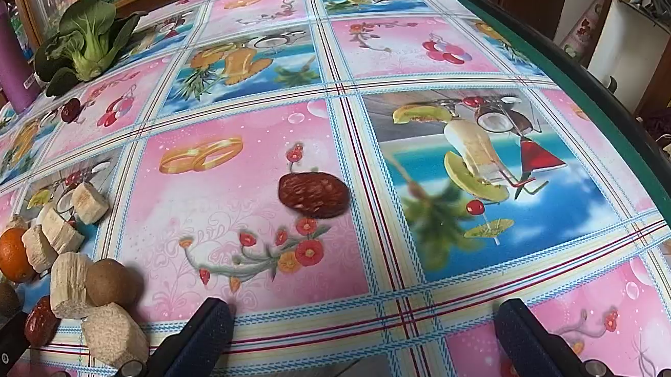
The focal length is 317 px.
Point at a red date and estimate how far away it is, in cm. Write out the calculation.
Position in the image: (312, 195)
Endpoints: (277, 194), (350, 194)
Apparent span = 350 - 277 = 73 px
Actual span ≈ 3.4 cm
Depth = focal length × actual span / apparent span = 317 × 3.4 / 73 = 14.8 cm
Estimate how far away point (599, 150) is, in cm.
17.1
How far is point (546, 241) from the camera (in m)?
0.130
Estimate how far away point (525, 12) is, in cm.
103.9
